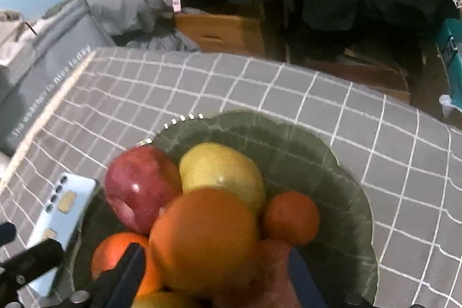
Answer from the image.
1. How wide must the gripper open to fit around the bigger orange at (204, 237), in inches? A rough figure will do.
approximately 3 inches
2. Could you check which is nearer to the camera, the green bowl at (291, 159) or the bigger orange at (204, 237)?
the bigger orange
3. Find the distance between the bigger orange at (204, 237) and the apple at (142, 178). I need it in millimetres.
approximately 71 millimetres
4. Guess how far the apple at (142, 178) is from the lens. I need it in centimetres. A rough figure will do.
approximately 18 centimetres
